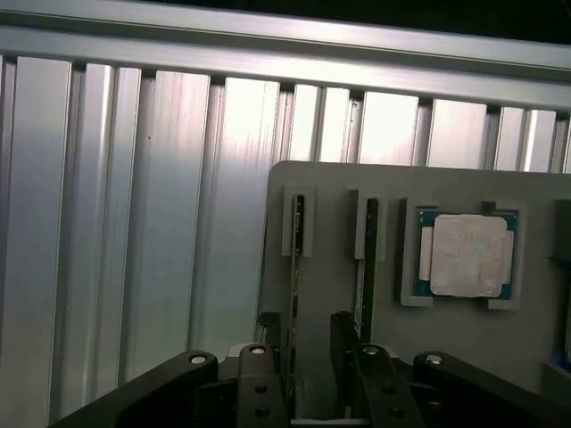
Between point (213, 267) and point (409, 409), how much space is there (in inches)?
5.69

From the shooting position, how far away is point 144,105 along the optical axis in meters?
0.203

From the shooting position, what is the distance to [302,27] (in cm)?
19.7

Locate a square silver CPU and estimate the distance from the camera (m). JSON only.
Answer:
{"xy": [467, 253], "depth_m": 0.181}

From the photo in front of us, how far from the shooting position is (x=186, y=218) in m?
0.202

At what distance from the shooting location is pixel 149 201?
7.96 inches

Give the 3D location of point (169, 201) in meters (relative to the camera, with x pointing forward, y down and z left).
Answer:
(0.202, -0.010, 0.066)

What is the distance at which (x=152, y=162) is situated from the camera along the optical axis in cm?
20.1

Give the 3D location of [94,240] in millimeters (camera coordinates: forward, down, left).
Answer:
(203, 13, 111)

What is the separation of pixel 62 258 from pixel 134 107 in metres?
0.098

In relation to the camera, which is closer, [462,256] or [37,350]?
[462,256]

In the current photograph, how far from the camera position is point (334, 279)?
0.196 meters

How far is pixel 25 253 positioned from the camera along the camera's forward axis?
203 millimetres

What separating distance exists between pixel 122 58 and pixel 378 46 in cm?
14.5

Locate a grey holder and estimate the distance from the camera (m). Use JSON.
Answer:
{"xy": [330, 294], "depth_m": 0.196}

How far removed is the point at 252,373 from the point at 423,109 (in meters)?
0.174

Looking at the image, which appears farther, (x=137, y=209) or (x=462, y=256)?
(x=137, y=209)

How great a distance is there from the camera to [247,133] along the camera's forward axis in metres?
0.200
